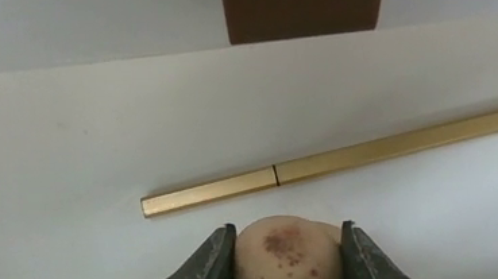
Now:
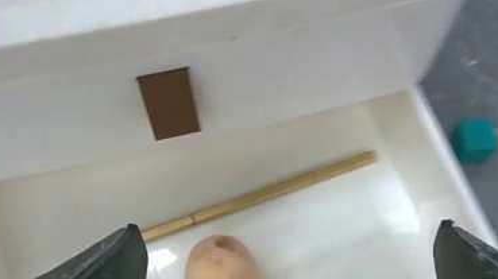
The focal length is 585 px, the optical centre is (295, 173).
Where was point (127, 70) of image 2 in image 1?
out of view
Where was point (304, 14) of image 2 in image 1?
out of view
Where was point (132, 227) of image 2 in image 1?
on the gripper
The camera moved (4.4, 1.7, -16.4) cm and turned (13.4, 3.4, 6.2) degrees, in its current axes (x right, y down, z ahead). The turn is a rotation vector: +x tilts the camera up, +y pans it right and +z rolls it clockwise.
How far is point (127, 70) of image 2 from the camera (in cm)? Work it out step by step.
Same point in image 1: out of view, so can't triangulate
Depth ≈ 21.1 cm
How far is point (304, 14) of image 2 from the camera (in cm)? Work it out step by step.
Same point in image 1: out of view, so can't triangulate
Depth ≈ 20.9 cm
